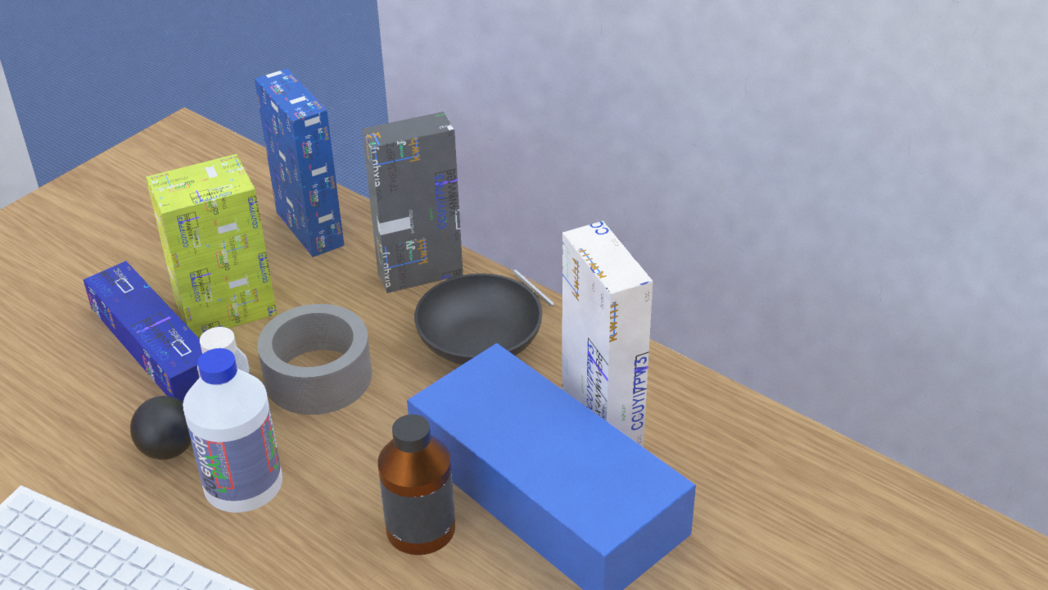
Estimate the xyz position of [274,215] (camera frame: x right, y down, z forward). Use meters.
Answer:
(-0.275, -0.088, 1.505)

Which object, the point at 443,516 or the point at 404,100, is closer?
the point at 443,516

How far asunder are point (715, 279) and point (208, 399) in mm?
825

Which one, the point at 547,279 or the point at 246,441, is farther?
the point at 547,279

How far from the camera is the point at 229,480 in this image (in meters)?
1.151

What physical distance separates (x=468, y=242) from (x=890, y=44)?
2.671 ft

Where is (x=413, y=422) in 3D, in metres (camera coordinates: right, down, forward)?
(-0.088, 0.101, 1.087)

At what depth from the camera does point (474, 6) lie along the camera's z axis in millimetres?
1780

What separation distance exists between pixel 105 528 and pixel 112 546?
2.4 cm

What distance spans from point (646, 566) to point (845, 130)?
61.3cm

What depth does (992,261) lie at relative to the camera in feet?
4.817

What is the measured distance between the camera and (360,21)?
3206 mm

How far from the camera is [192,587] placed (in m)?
1.095

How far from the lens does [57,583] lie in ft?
3.610

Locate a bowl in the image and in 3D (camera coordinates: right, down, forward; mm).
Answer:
(477, 316), at (-46, 22, 1363)

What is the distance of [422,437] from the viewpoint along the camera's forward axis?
1075mm

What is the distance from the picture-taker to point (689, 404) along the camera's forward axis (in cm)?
126.9

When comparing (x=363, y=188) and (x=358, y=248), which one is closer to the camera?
(x=358, y=248)
